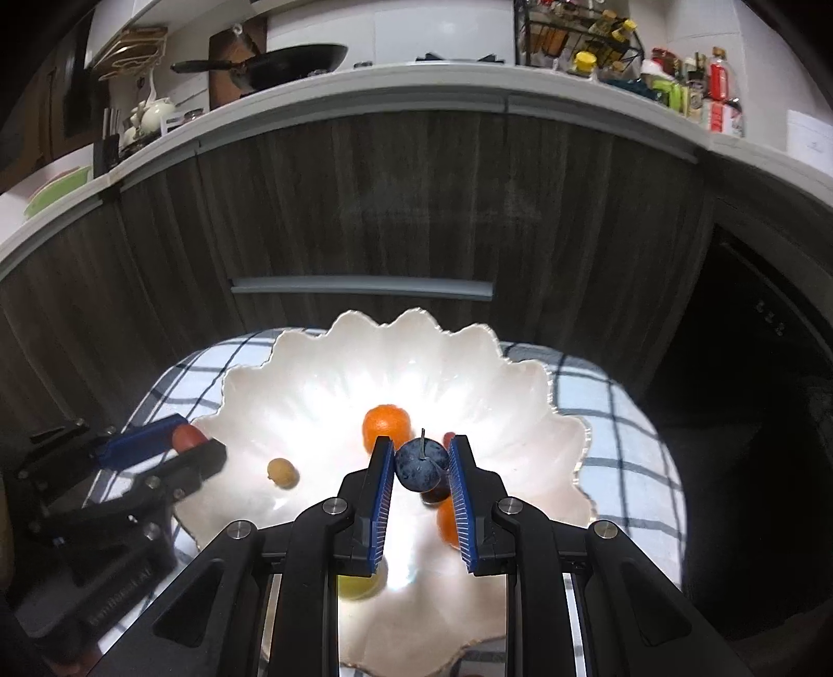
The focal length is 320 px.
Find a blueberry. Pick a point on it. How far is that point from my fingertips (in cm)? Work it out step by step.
Where the fingertips would meet: pixel (423, 447), depth ≈ 12.9 cm
Blueberry: pixel (420, 468), depth ≈ 11.0 cm
Ahead = object depth − fingertip depth = 11.0 − 12.9 = -1.9 cm
Right of the fingertips ≈ -0.1 cm
Down from the fingertips ≈ 0.3 cm
Distance = √(ahead² + right² + down²) = √((-1.9)² + (-0.1)² + 0.3²) = 1.9 cm
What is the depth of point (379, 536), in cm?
7.7
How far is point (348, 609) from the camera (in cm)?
15.6
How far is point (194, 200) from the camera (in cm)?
49.9
